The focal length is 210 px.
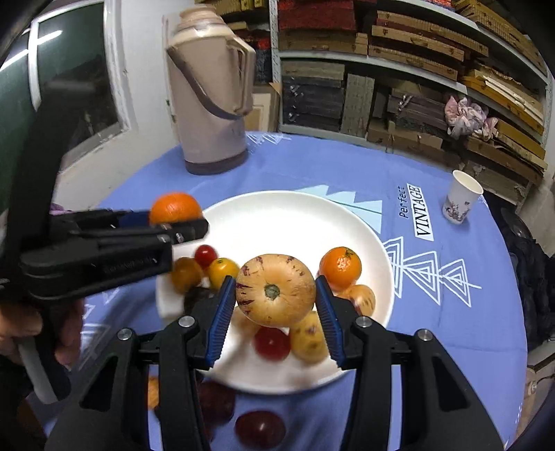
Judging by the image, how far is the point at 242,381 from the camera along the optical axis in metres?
0.139

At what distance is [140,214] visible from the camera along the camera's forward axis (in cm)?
16.3

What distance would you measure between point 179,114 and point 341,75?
1.052 m

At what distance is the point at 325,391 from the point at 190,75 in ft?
1.610

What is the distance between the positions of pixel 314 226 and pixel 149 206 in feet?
1.022

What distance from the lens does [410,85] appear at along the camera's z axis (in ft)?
2.687

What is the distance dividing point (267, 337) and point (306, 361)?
1.63 inches

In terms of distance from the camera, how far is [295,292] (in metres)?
0.109

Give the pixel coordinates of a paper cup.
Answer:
(463,201)

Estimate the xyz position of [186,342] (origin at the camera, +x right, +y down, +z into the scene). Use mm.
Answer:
(-33, 43, 67)

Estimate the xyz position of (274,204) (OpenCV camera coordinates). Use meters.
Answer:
(0.001, -0.035, 0.309)

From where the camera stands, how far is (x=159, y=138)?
124.6cm

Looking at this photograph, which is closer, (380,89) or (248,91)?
(248,91)

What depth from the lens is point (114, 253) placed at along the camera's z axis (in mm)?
75

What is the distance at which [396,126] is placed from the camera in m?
0.981

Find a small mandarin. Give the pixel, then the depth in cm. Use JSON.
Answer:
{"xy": [341, 266], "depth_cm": 20.4}

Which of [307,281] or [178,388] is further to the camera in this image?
[307,281]

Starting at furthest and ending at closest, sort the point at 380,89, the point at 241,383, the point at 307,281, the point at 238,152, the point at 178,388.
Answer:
the point at 380,89, the point at 238,152, the point at 241,383, the point at 307,281, the point at 178,388

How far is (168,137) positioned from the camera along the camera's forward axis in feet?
4.310
